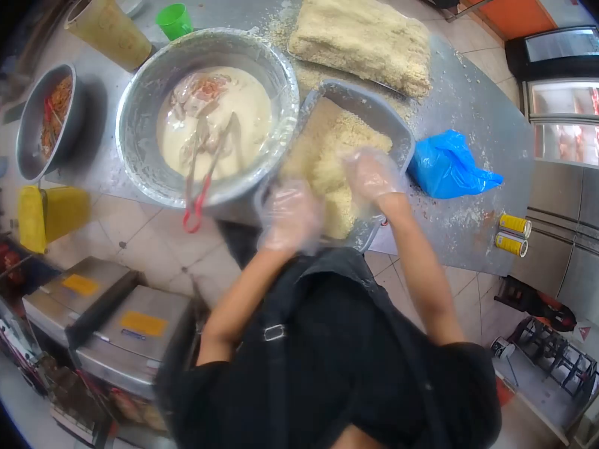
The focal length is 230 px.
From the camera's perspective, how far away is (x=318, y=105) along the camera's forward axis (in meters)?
0.470

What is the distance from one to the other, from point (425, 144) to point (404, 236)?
0.343 metres

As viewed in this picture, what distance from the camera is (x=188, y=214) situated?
1.194ft

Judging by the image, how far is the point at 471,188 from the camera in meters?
0.451

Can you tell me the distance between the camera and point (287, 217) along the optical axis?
0.370m

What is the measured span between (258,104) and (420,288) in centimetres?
50.4

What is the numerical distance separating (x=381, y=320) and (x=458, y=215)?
0.581 meters

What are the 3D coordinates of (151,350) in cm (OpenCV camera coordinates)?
(-68.7, 55.8, 77.1)

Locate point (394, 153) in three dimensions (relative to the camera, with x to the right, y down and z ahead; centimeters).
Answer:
(22.3, -16.9, 49.4)

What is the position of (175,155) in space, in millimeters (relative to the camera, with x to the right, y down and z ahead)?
(-300, -169, 482)

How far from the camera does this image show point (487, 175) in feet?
1.489

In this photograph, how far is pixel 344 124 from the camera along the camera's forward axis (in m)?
0.514

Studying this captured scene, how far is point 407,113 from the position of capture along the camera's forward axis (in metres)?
0.541

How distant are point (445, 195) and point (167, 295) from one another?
1.498 metres

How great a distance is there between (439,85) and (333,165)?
506 mm

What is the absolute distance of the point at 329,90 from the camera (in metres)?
0.422

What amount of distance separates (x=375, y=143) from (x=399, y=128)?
78mm

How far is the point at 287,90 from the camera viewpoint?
15.46 inches
